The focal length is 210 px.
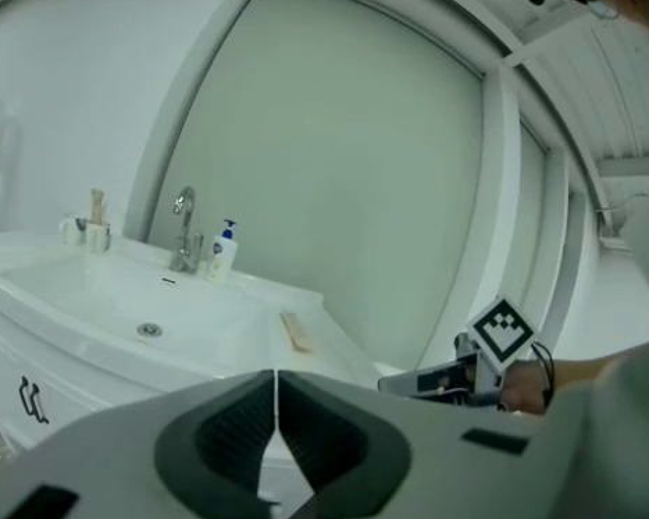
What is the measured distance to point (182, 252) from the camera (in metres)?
0.535

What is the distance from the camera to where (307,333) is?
19.84 inches

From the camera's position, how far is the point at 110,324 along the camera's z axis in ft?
1.126

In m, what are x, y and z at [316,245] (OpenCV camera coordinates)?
(-0.035, -0.060, 0.902)

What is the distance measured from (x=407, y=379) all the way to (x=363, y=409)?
0.640ft

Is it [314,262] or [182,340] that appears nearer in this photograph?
[182,340]

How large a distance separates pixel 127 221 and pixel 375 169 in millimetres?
1051

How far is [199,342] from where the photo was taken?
1.538ft

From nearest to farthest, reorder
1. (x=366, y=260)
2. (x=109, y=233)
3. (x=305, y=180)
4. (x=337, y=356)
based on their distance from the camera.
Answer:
(x=337, y=356), (x=109, y=233), (x=305, y=180), (x=366, y=260)

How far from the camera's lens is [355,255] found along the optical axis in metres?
0.963

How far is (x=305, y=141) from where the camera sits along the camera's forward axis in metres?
0.832

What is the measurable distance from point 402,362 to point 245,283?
1013 mm

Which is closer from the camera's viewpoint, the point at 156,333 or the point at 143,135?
the point at 156,333

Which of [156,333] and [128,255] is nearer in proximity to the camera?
[156,333]

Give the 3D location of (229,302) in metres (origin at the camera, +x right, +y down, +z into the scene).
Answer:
(-0.277, 0.129, 0.569)

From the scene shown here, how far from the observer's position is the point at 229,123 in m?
0.726

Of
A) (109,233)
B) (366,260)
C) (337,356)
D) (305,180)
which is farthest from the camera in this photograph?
(366,260)

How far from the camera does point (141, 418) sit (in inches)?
1.57

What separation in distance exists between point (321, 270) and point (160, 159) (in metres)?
0.821

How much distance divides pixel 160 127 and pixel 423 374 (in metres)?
0.995

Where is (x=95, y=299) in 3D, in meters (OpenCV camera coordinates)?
(-0.642, 0.112, 0.371)

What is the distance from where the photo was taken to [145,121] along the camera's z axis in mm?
491

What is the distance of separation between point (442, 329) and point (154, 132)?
1662mm
